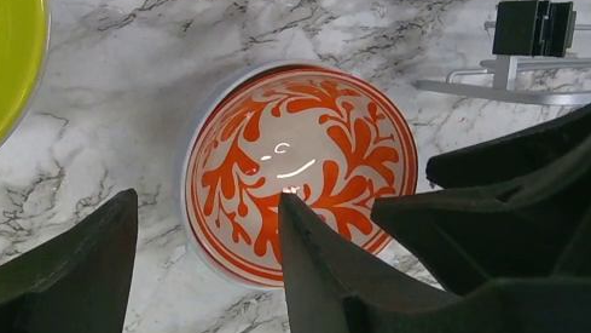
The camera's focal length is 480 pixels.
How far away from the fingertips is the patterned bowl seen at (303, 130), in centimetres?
13.1 centimetres
